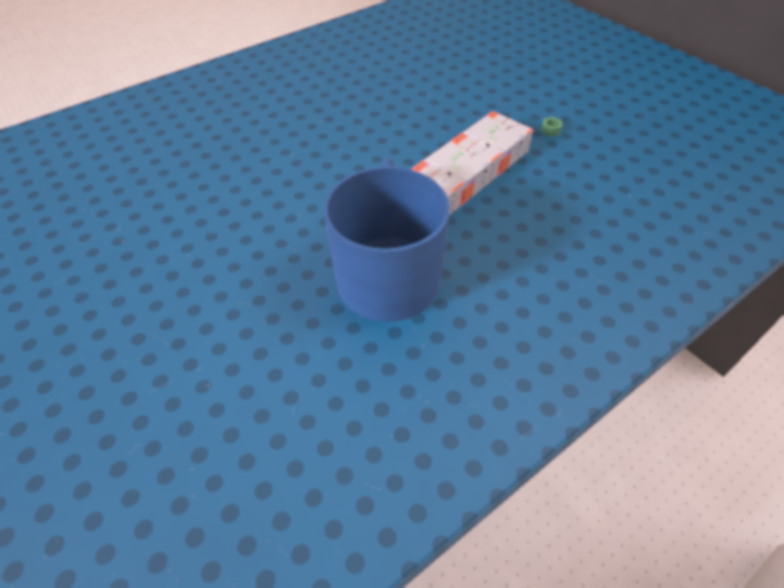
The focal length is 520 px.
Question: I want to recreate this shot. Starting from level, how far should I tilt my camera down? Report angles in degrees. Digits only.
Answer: 51

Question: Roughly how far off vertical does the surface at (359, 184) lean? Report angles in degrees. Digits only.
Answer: 1

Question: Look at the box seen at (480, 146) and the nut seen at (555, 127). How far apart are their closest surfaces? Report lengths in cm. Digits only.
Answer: 3.7

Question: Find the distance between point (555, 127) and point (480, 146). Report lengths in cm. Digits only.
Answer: 10.2

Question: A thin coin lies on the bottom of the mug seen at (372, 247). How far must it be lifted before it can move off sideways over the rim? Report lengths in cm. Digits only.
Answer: 7.3

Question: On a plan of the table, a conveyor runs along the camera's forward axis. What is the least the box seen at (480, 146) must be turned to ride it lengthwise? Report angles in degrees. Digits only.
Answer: 44

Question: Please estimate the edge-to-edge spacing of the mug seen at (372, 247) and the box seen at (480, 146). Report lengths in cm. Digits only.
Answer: 2.1

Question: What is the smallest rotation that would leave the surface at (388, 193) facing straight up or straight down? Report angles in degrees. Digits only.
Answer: 89

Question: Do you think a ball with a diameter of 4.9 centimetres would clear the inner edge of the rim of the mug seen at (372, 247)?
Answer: yes

